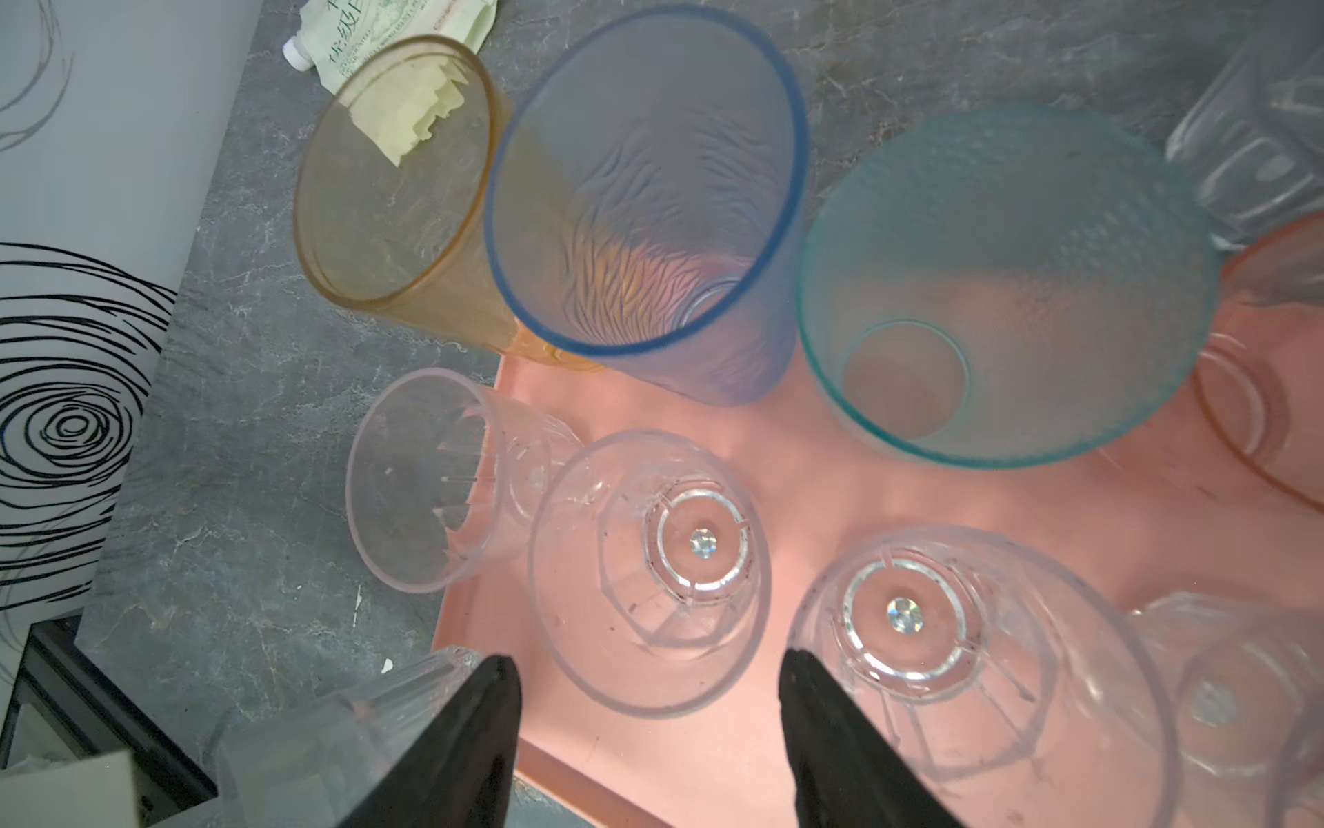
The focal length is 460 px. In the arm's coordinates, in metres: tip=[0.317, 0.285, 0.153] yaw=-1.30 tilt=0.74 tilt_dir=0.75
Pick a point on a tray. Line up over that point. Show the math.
Tray: pixel (700, 769)
Going straight down, the gripper lands at: (755, 572)
Error right in the image ≈ -0.029 m
Error up in the image ≈ -0.085 m
Image right, in the arm's axes = (cos(yaw), sin(yaw)) = (cos(-1.30), sin(-1.30)) = (0.267, -0.964)
Image up, in the arm's axes = (-sin(yaw), cos(yaw)) = (0.964, 0.267)
Move = error right × image right + error up × image up = -0.029 × (0.267, -0.964) + (-0.085) × (0.964, 0.267) = (-0.090, 0.005) m
New position = tip + move = (0.317, 0.285) + (-0.090, 0.005) = (0.227, 0.290) m
Distance to move = √((-0.090)² + 0.005²) = 0.090 m
Lined up before moving (within 0.02 m)? 0.090 ≥ 0.02, so no
